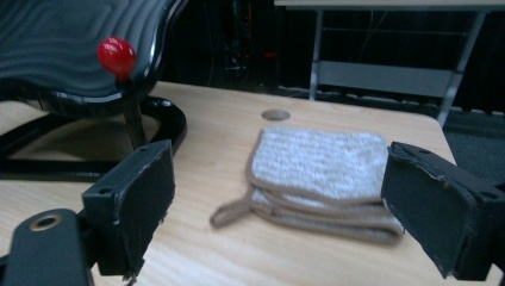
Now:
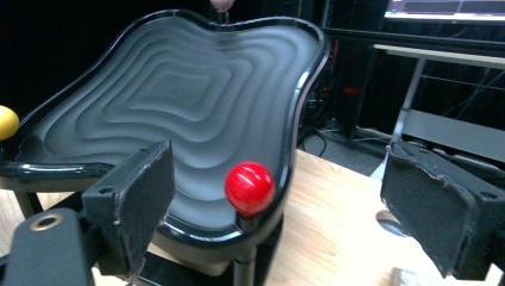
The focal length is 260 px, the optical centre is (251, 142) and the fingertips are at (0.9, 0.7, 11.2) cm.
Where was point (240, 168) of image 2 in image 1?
[108, 42]
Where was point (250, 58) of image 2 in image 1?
out of view
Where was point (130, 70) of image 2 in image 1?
[18, 13]
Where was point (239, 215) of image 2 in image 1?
[117, 80]
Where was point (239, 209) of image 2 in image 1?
[112, 68]
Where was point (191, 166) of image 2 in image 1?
[83, 71]
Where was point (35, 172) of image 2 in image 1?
out of view
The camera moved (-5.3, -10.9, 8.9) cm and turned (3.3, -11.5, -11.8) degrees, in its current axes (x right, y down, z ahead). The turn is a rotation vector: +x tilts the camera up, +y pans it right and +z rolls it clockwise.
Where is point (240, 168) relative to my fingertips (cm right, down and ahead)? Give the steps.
Same point in image 1: (108, 42)
Lens distortion: small
Corrected for the turn = (108, 42) rotated by (-3.3, 11.5, 11.8) degrees = (191, 46)
Shift in y = 46 − 168 = -122 px
Pixels from centre = 46 − 142 = -96 px
Depth = (focal length × move down − pixels from centre × move ahead) ÷ shift = (260 × (-10.9) − (-96) × 8.9) ÷ (-122) = (-2834 − (-854.4)) ÷ (-122) = -1979.6 ÷ (-122) = 16.2 cm
Right of the camera = (x − centre x) × depth ÷ focal length = (240 − 251) × 16.2 ÷ 260 = -0.7 cm
Down from the camera = (y − centre y) × depth ÷ focal length = (168 − 142) × 16.2 ÷ 260 = 1.6 cm
From the fingertips = (right, down, depth) − fingertips = (-0.7, 1.6, 16.2) − (0.9, 0.7, 11.2) = (-1.6, 0.9, 5.0) cm
Between the fingers? no
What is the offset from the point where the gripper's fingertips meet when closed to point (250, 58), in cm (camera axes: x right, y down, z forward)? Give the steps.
Same point in image 1: out of view, so can't triangulate
Estimated depth ≈ 29.0 cm
Right of the camera = (x − centre x) × depth ÷ focal length = (250 − 251) × 29.0 ÷ 260 = -0.1 cm
Down from the camera = (y − centre y) × depth ÷ focal length = (58 − 142) × 29.0 ÷ 260 = -9.4 cm
From the fingertips = (right, down, depth) − fingertips = (-0.1, -9.4, 29.0) − (0.9, 0.7, 11.2) = (-1.0, -10.1, 17.8) cm
Between the fingers? no
